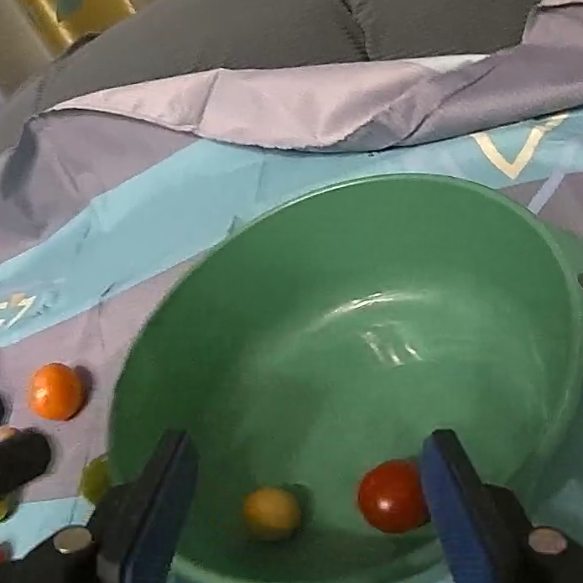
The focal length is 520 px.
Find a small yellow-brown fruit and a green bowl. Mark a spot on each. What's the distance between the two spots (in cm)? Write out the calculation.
Small yellow-brown fruit: at (271, 512), depth ≈ 21.7 cm
Green bowl: at (479, 233), depth ≈ 23.3 cm
Offset in the image plane ≈ 15.9 cm
Depth offset = 23.3 - 21.7 = 1.6 cm
Straight-line distance = sqrt(offset in the image plane^2 + depth offset^2) = sqrt(15.9^2 + 1.6^2) = 16.0 cm
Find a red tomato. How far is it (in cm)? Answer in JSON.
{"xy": [393, 495], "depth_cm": 19.4}
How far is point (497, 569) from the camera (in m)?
0.070
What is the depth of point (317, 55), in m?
0.509
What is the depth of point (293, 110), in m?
0.471
